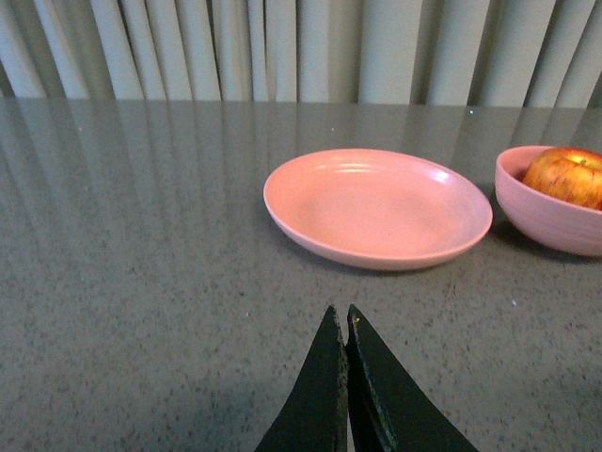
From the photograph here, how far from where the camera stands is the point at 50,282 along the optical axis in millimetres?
265

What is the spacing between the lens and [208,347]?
8.59 inches

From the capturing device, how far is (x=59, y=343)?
0.220 metres

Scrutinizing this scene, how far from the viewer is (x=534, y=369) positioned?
0.210m

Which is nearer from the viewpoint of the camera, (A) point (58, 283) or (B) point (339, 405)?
(B) point (339, 405)

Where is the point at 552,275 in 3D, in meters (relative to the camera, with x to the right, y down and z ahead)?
(0.191, 0.033, 0.282)

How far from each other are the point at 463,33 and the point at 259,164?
1.440 ft

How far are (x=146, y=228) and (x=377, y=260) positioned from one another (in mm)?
201

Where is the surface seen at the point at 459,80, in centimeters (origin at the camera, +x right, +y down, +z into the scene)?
(28.4, -27.0, 66.6)

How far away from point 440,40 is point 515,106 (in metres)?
0.193

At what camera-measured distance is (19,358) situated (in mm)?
211

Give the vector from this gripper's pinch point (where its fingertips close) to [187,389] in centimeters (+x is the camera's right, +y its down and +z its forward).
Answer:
(-6.8, 6.1, 9.4)

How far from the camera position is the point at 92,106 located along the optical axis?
25.78 inches

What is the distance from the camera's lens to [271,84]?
0.671 meters

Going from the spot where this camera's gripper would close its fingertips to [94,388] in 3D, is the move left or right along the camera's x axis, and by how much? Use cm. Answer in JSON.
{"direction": "left", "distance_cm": 11.7}

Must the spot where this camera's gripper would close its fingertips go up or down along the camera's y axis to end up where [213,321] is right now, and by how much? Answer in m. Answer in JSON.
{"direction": "down", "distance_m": 0.035}

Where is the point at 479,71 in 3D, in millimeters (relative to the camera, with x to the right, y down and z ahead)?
(328, -294, 683)

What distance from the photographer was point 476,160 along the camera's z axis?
0.475 m

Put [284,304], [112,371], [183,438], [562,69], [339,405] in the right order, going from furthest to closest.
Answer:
1. [562,69]
2. [284,304]
3. [112,371]
4. [183,438]
5. [339,405]

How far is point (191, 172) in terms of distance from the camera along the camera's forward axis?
16.87 inches

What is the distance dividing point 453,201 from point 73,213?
0.353m

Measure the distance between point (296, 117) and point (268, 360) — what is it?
1.594ft

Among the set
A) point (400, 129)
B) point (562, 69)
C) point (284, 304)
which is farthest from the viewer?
point (562, 69)

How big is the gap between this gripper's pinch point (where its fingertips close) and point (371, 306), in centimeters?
15.5

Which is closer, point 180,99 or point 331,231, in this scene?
point 331,231

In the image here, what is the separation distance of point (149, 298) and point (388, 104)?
590 millimetres

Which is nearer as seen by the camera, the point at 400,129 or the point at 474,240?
the point at 474,240
